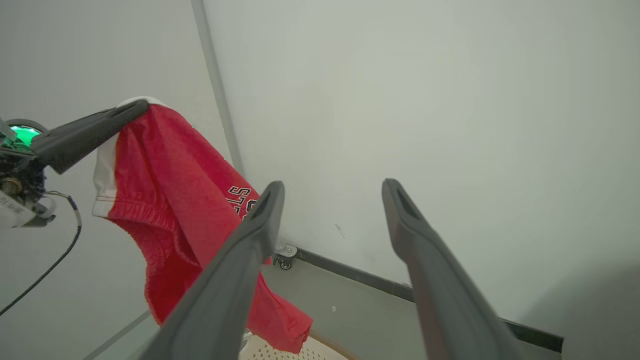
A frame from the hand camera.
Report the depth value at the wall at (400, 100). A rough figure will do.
Maybe 18 inches.
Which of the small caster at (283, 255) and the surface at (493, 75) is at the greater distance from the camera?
The small caster at (283, 255), by depth.
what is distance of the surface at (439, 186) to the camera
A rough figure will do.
Estimated at 20 inches.
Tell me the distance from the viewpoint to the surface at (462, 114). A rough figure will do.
I'd say 17 inches.
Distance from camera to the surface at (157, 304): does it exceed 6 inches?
yes
